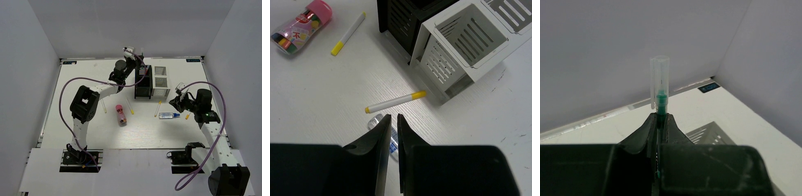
1. In this picture, how far from the camera is the point at <293, 130>?
A. 6.8 inches
B. 11.5 inches
B
2. In this picture, how far from the camera is the black organiser at <401, 16>?
A. 16.2 inches
B. 10.5 inches
B
3. Which is closer: the point at <321, 182>, the white organiser at <466, 45>?
A. the point at <321, 182>
B. the white organiser at <466, 45>
A
4. Estimate depth: the pink tube at <301, 25>.
A. 23.2 inches
B. 12.1 inches
C. 44.5 inches
B
5. Estimate the distance between the camera and the point at <512, 107>.
A. 35.3 inches
B. 21.6 inches
C. 8.0 inches
D. 13.2 inches
D
